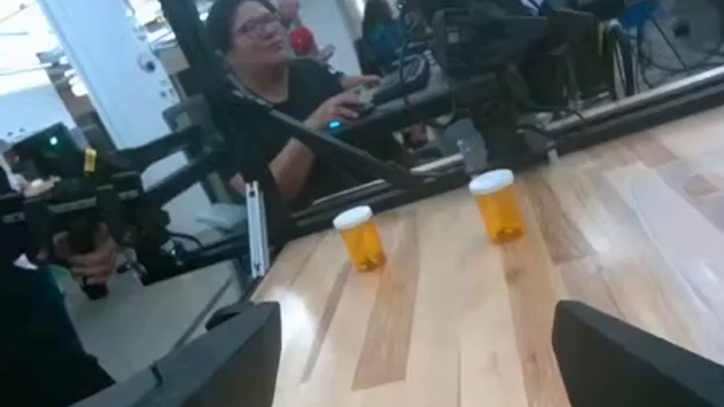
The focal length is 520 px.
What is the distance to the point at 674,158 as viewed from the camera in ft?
1.853

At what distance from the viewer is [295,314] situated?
570 mm

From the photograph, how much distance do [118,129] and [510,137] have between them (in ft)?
11.135

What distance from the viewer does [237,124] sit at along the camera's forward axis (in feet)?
2.542

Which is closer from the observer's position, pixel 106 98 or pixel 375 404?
pixel 375 404

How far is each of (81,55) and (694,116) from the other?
367.7 centimetres

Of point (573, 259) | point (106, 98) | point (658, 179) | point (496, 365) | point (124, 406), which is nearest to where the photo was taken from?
point (124, 406)

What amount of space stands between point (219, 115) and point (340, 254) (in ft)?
0.908

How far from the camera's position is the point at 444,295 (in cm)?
48.4

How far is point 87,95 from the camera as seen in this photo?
352.5cm

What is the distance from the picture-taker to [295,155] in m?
0.809

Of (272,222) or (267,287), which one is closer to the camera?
(267,287)

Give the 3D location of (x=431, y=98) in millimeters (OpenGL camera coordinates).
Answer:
(93, 139, -705)

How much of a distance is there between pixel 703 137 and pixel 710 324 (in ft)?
1.119

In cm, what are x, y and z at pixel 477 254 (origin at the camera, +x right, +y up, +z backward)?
(11.8, -5.3, -53.5)

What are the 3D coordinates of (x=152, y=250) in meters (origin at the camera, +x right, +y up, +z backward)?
(-0.355, -0.079, -0.887)

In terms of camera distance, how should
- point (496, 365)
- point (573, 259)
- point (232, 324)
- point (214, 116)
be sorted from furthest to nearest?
point (214, 116) > point (573, 259) > point (496, 365) > point (232, 324)

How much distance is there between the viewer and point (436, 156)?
2.587 ft

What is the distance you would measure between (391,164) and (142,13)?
345.2 cm

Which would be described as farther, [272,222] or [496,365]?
[272,222]

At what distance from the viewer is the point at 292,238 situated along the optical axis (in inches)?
31.86

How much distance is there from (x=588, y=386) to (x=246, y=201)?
778 millimetres

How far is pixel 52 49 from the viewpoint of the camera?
365.5cm
